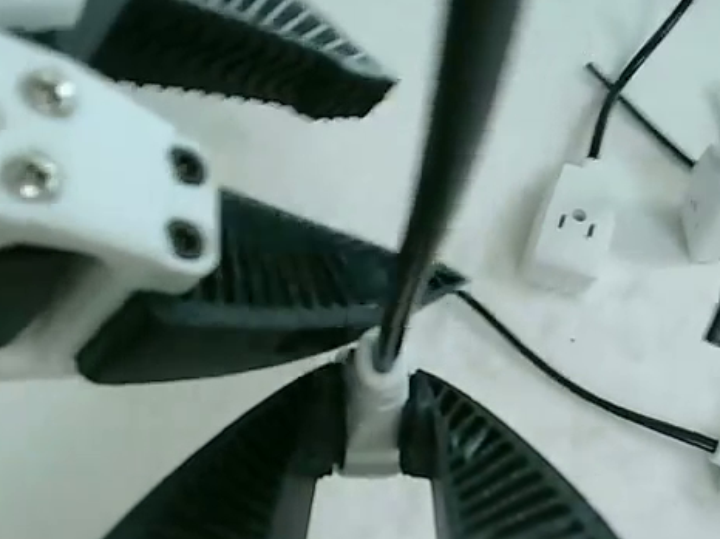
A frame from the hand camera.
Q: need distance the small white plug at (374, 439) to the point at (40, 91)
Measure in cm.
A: About 8.0 cm apart.
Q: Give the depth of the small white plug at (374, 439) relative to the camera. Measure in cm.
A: 12.8 cm or so.
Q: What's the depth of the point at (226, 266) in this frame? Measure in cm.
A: The point at (226, 266) sits about 9.7 cm away.
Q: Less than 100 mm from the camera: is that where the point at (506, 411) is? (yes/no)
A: No.
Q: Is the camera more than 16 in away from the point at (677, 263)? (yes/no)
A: No.
